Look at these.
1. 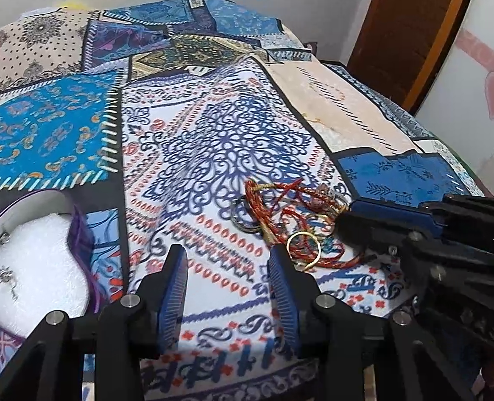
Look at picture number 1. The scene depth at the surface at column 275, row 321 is 0.107 m.
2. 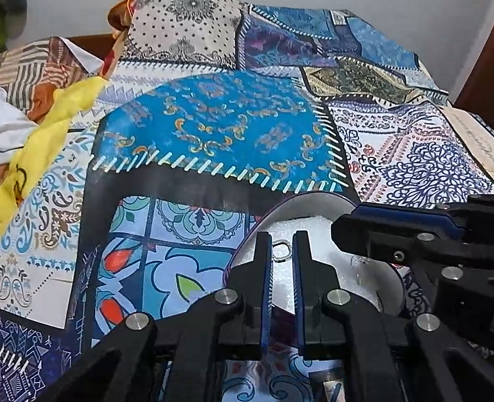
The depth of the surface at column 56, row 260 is 0.180 m.
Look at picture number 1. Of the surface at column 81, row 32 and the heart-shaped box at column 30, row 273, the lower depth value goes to the heart-shaped box at column 30, row 273.
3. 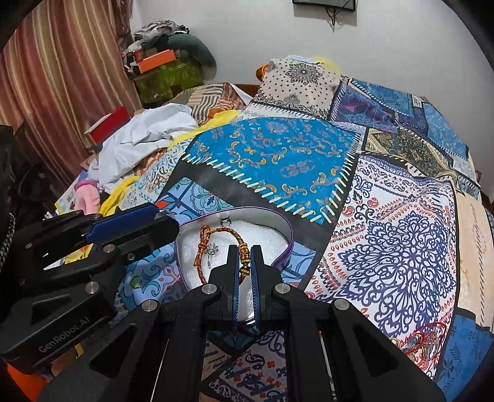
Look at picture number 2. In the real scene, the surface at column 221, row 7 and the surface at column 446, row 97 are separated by 0.575 m, point to point.
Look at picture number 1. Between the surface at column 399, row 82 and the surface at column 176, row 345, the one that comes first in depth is the surface at column 176, row 345.
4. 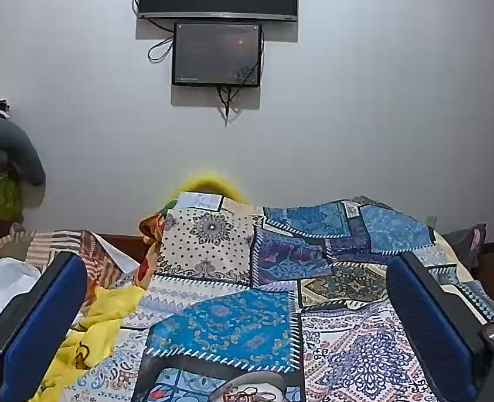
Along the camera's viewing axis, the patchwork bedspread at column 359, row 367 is 0.415 m out.
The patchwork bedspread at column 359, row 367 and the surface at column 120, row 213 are 1.585 m apart.
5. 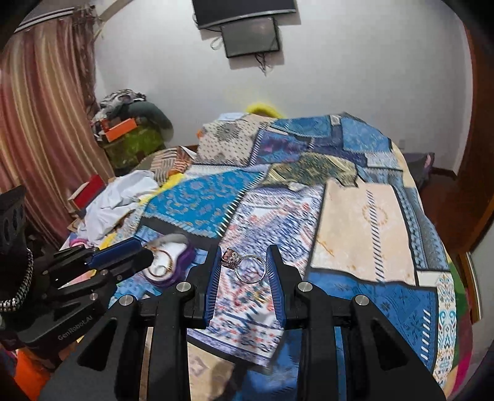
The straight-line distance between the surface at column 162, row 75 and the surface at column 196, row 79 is 0.358 m.
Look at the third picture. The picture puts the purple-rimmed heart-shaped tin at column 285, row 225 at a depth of 0.156 m.
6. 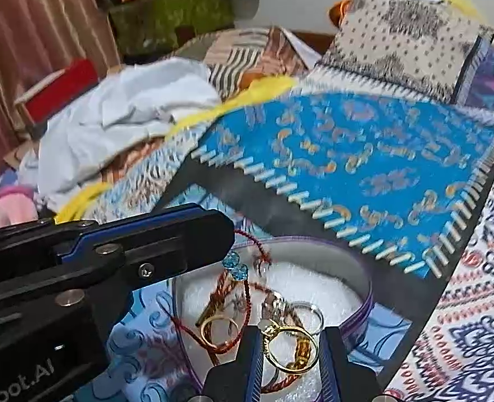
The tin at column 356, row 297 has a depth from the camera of 0.159 m.
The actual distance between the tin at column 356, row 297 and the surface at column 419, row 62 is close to 0.434 m.
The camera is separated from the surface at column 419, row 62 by 0.445 m.
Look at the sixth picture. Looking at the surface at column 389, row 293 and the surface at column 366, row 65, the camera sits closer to the surface at column 389, row 293.
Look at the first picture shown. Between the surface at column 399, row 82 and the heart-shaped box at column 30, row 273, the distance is 2.034 m.
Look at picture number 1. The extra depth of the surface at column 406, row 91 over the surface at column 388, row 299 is 1.336 m.
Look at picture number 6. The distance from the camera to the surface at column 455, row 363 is 0.134 m.
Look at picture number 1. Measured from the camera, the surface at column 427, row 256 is 0.090 m away.
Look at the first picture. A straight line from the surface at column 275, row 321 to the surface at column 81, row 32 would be 0.620 m long.
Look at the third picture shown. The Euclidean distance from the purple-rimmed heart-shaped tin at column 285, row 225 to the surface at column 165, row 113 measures 0.832 m.
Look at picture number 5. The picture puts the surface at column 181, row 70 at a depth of 1.286 m.
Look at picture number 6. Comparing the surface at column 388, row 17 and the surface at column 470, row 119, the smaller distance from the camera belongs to the surface at column 470, row 119.
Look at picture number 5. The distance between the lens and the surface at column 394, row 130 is 1.120 m.
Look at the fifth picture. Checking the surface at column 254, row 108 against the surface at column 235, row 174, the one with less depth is the surface at column 235, row 174.
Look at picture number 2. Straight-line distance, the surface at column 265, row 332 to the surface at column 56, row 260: 0.182 m.
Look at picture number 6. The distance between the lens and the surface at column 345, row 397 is 0.074 m.
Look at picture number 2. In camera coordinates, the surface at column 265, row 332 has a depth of 0.074 m.
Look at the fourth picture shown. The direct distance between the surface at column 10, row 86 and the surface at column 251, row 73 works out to 1.275 m.
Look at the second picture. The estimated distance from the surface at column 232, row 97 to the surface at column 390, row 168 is 0.181 m.
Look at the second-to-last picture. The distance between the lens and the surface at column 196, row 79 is 1.333 m.
